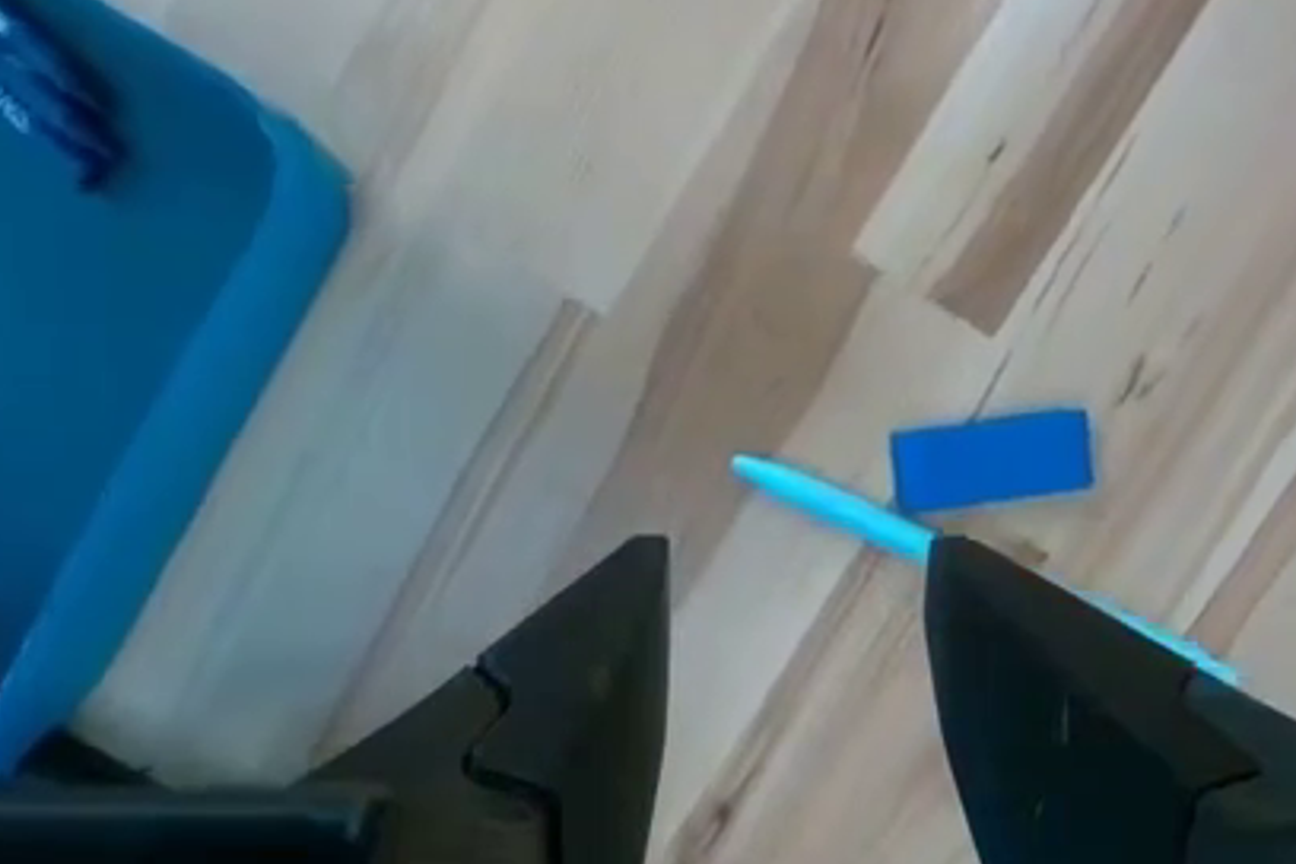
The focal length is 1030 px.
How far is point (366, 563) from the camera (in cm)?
27.4
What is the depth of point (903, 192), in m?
0.265
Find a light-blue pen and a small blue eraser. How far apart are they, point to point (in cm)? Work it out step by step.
Light-blue pen: pixel (773, 478), depth ~ 26.8 cm
Small blue eraser: pixel (1014, 459), depth ~ 26.9 cm
Gap in the image plane ~ 6.3 cm
Depth gap = 26.9 - 26.8 = 0.1 cm
Total distance = sqrt(gap in the image plane**2 + depth gap**2) = sqrt(6.3**2 + 0.1**2) = 6.3 cm
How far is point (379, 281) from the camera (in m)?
0.266
